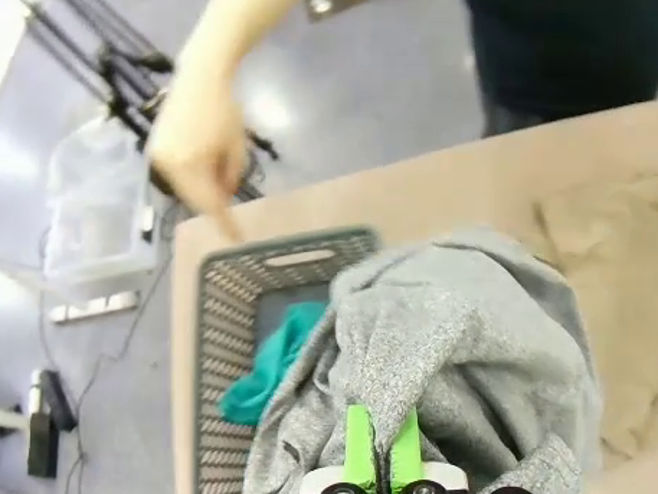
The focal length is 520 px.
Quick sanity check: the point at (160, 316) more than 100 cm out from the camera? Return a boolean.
true
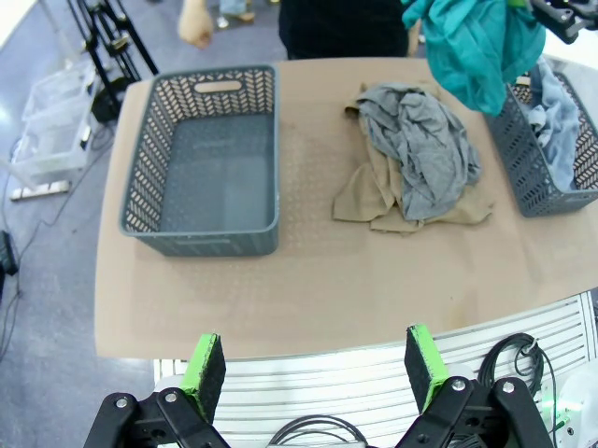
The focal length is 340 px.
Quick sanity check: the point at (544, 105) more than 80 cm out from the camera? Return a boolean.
false
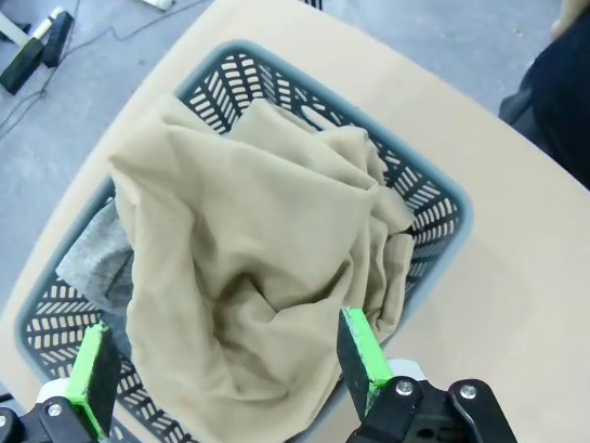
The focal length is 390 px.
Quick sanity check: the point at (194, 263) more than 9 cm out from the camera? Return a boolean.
true
